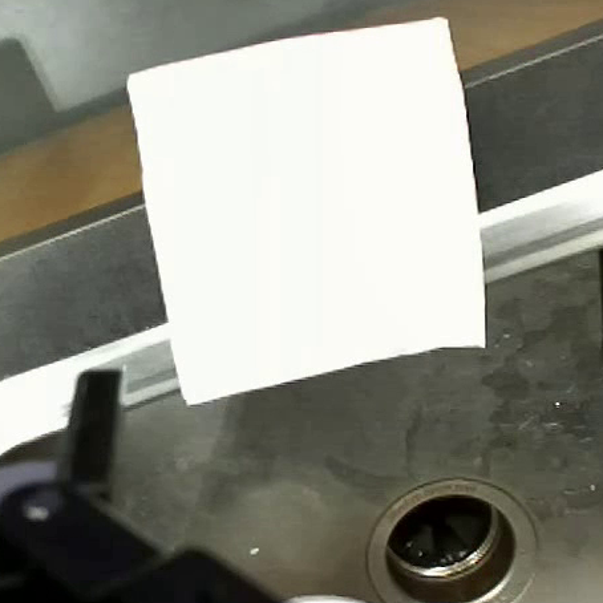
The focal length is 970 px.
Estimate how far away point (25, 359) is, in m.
0.460
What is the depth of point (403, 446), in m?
0.623
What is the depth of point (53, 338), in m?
0.456
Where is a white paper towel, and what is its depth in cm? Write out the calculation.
Position in the image: (302, 130)
Opposite edges: (284, 40), (344, 366)
Apparent size = sqrt((344 - 284)^2 + (366 - 40)^2) = 331 px
Physical size ≈ 15.0 cm
Depth = focal length * physical size / apparent size = 970 * 15.0 / 331 = 44.0 cm
